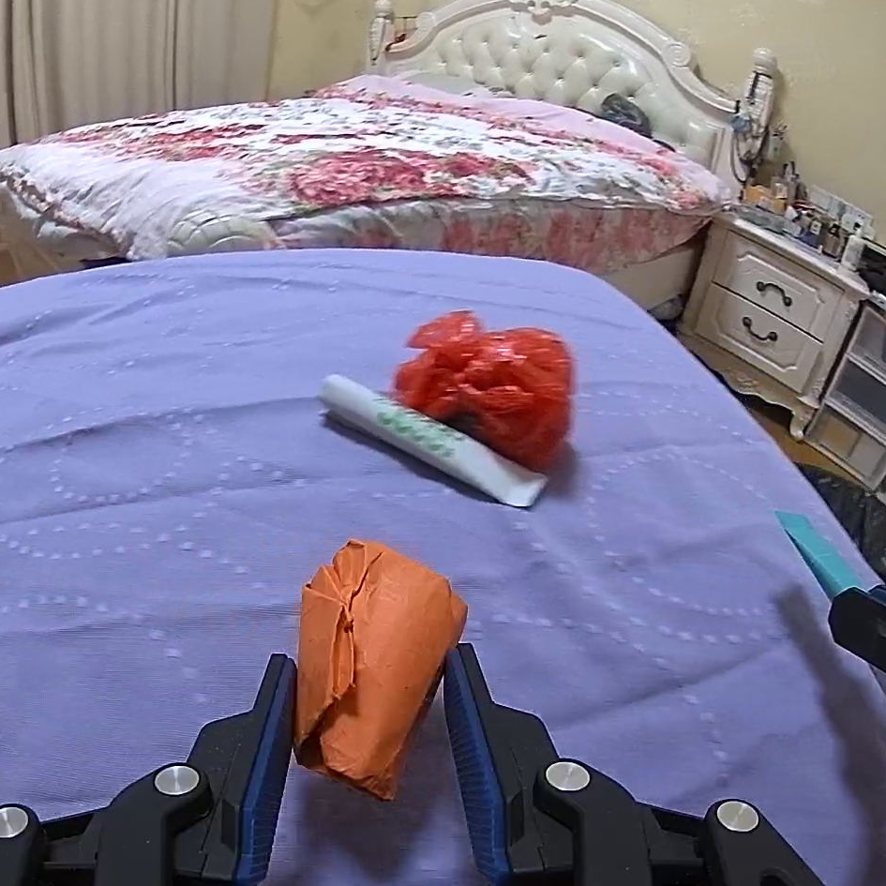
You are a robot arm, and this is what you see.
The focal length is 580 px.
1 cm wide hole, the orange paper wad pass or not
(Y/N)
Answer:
N
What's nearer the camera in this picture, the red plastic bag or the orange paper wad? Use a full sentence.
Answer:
Comparing the red plastic bag and the orange paper wad, the smaller distance from the camera belongs to the orange paper wad.
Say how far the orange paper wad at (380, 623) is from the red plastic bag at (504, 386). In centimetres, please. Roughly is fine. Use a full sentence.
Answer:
The actual distance between the orange paper wad at (380, 623) and the red plastic bag at (504, 386) is close to 12 cm.
